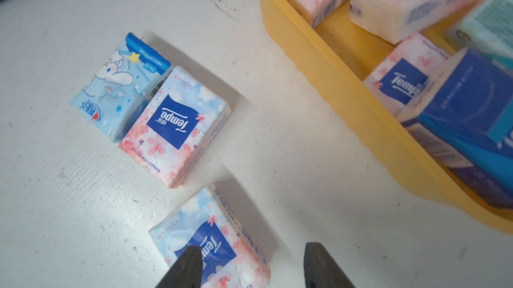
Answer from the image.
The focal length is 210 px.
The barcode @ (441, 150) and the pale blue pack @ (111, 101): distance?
approx. 22.9 centimetres

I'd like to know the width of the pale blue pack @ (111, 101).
approx. 5.0 centimetres

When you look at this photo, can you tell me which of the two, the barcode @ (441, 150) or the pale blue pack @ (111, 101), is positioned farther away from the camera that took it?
the pale blue pack

